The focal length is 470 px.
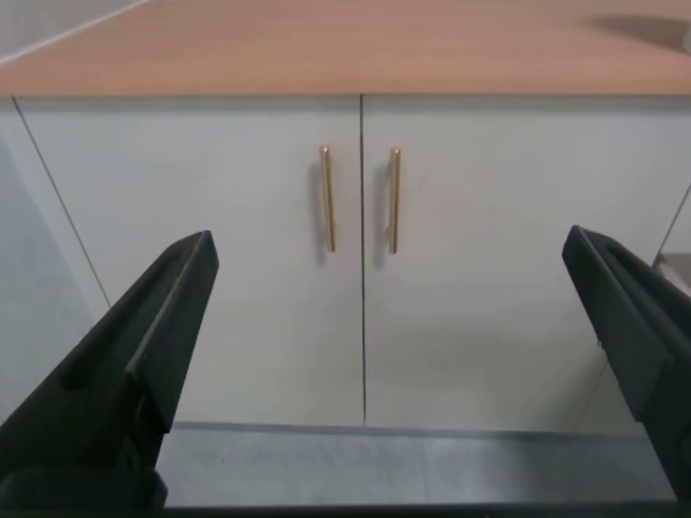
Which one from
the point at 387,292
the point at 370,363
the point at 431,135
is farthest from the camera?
the point at 370,363

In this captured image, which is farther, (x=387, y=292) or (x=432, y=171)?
(x=387, y=292)

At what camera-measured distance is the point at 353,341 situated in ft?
2.340

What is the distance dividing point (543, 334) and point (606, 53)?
0.373 metres

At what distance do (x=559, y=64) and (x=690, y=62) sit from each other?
13.1 cm

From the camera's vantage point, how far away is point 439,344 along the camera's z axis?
70.7cm

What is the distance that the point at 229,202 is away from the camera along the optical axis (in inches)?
22.17

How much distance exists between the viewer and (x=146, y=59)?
533 mm

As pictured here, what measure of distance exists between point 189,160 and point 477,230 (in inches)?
13.47

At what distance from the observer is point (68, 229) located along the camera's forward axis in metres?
0.605

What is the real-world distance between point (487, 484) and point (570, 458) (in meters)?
0.177

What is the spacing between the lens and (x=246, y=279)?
64.3 centimetres

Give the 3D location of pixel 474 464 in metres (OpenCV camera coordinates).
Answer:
(0.250, 0.399, 0.911)

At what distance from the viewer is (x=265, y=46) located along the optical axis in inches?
22.35

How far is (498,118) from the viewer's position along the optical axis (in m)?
0.479

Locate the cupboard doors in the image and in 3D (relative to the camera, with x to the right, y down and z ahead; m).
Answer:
(254, 259), at (-0.119, 0.001, 0.620)

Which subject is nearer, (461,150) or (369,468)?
(461,150)

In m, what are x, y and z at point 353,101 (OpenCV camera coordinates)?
(0.008, -0.158, 0.477)
